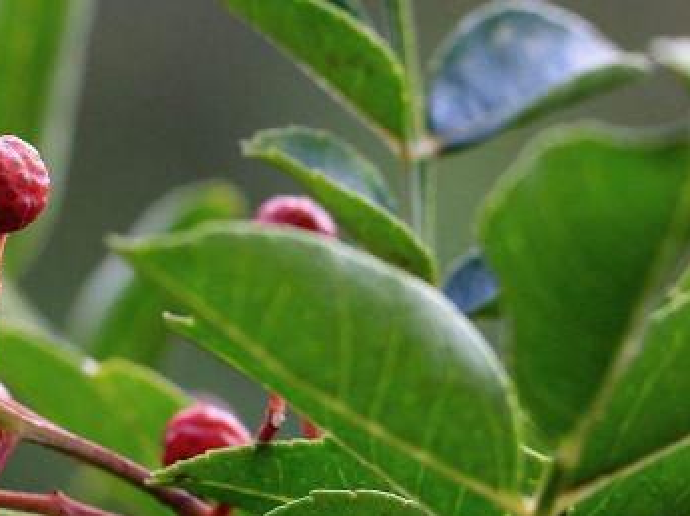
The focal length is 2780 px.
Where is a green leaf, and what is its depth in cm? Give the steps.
Location: (353, 359)
Edge pixels: (170, 236), (517, 483)
Size in the image = sqrt((517 - 170)^2 + (483 - 236)^2) = 426 px
Actual size: about 1.7 cm
Distance from the camera = focal length * actual size / size in the image = 2780 * 1.7 / 426 = 11.1 cm
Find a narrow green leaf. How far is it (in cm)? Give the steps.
Location: (344, 192)
Edge pixels: (268, 130), (435, 271)
Size in the image = sqrt((435 - 268)^2 + (271 - 130)^2) = 219 px
Actual size: about 1.1 cm
Distance from the camera = focal length * actual size / size in the image = 2780 * 1.1 / 219 = 14.0 cm
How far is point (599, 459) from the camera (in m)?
0.11
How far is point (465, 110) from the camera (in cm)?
16.4
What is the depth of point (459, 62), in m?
0.17
